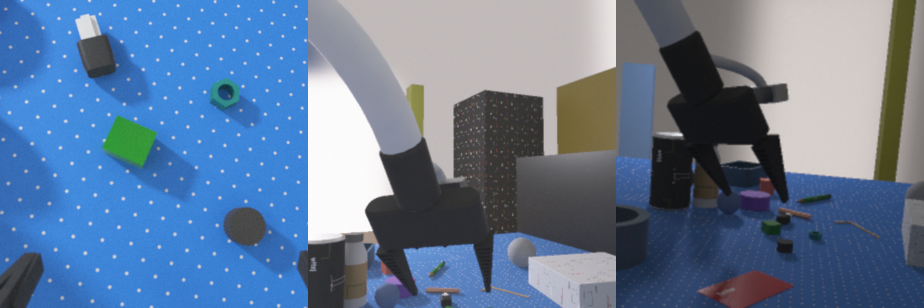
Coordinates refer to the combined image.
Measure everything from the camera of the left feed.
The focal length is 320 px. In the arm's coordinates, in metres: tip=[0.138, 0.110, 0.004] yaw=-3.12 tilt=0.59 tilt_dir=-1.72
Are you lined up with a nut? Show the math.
Nut: pixel (229, 89)
Going straight down, the gripper lands at: (157, 243)
Gap right in the picture ≈ 0.045 m
Gap up in the picture ≈ 0.091 m
Picture right, in the arm's axes = (cos(yaw), sin(yaw)) = (cos(-3.12), sin(-3.12)) = (-1.000, -0.022)
Picture up, in the arm's axes = (-sin(yaw), cos(yaw)) = (0.022, -1.000)
Move = gap right · picture right + gap up · picture up = 0.045 · (-1.000, -0.022) + 0.091 · (0.022, -1.000) = (-0.043, -0.092) m
Goal = tip + move = (0.138, 0.110) + (-0.043, -0.092) = (0.095, 0.018) m
Length of the move = √((-0.043)² + (-0.092)²) = 0.102 m
Lined up (within 0.02 m)? 0.102 ≥ 0.02, so no
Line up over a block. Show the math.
Block: pixel (129, 142)
Going straight down, the gripper lands at: (157, 243)
Gap right in the picture ≈ -0.016 m
Gap up in the picture ≈ 0.054 m
Picture right, in the arm's axes = (cos(yaw), sin(yaw)) = (cos(-3.12), sin(-3.12)) = (-1.000, -0.022)
Picture up, in the arm's axes = (-sin(yaw), cos(yaw)) = (0.022, -1.000)
Move = gap right · picture right + gap up · picture up = -0.016 · (-1.000, -0.022) + 0.054 · (0.022, -1.000) = (0.017, -0.054) m
Goal = tip + move = (0.138, 0.110) + (0.017, -0.054) = (0.155, 0.056) m
Length of the move = √(0.017² + (-0.054)²) = 0.057 m
Lined up before the move (within 0.02 m)? 0.057 ≥ 0.02, so no
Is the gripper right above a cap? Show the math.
Cap: pixel (244, 226)
Going straight down, the gripper lands at: (157, 243)
Gap right in the picture ≈ 0.047 m
Gap up in the picture ≈ 0.009 m
Picture right, in the arm's axes = (cos(yaw), sin(yaw)) = (cos(-3.12), sin(-3.12)) = (-1.000, -0.022)
Picture up, in the arm's axes = (-sin(yaw), cos(yaw)) = (0.022, -1.000)
Move = gap right · picture right + gap up · picture up = 0.047 · (-1.000, -0.022) + 0.009 · (0.022, -1.000) = (-0.047, -0.010) m
Goal = tip + move = (0.138, 0.110) + (-0.047, -0.010) = (0.091, 0.100) m
Length of the move = √((-0.047)² + (-0.010)²) = 0.048 m
Lined up (within 0.02 m)? 0.048 ≥ 0.02, so no
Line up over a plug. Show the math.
Plug: pixel (94, 48)
Going straight down, the gripper lands at: (157, 243)
Gap right in the picture ≈ -0.036 m
Gap up in the picture ≈ 0.109 m
Picture right, in the arm's axes = (cos(yaw), sin(yaw)) = (cos(-3.12), sin(-3.12)) = (-1.000, -0.022)
Picture up, in the arm's axes = (-sin(yaw), cos(yaw)) = (0.022, -1.000)
Move = gap right · picture right + gap up · picture up = -0.036 · (-1.000, -0.022) + 0.109 · (0.022, -1.000) = (0.038, -0.108) m
Goal = tip + move = (0.138, 0.110) + (0.038, -0.108) = (0.176, 0.002) m
Length of the move = √(0.038² + (-0.108)²) = 0.114 m
Lined up before the move (within 0.02 m)? 0.114 ≥ 0.02, so no
